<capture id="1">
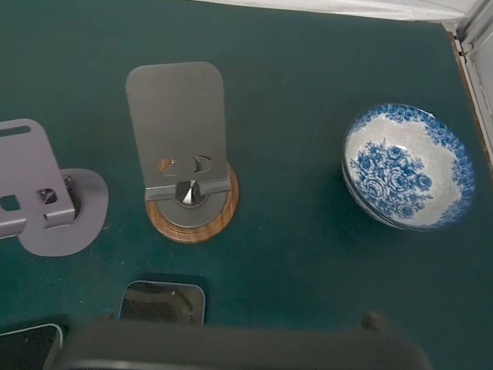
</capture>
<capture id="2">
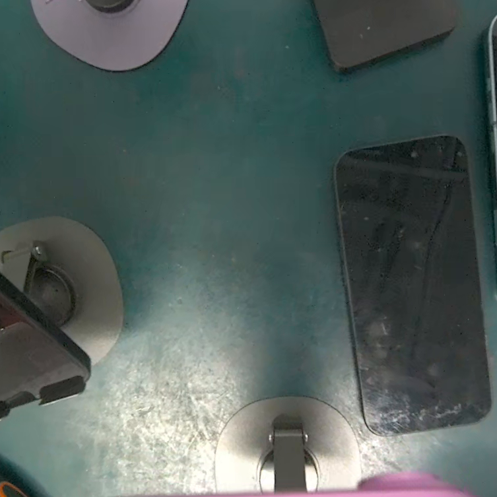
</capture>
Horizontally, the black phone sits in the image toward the right.
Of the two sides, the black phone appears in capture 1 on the left.
